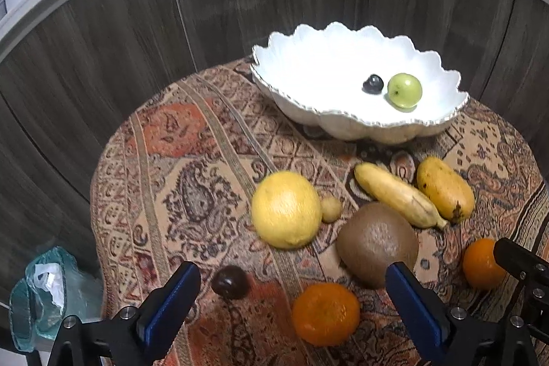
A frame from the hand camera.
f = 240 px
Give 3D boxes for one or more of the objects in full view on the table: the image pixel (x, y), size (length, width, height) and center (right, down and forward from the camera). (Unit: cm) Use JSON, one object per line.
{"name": "small tan round fruit", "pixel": [286, 209], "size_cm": [5.0, 4.8, 4.8], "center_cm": [1.0, 2.6, 18.1]}
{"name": "yellow mango", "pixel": [453, 198], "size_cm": [6.9, 3.8, 3.6], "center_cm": [15.6, 0.9, 18.5]}

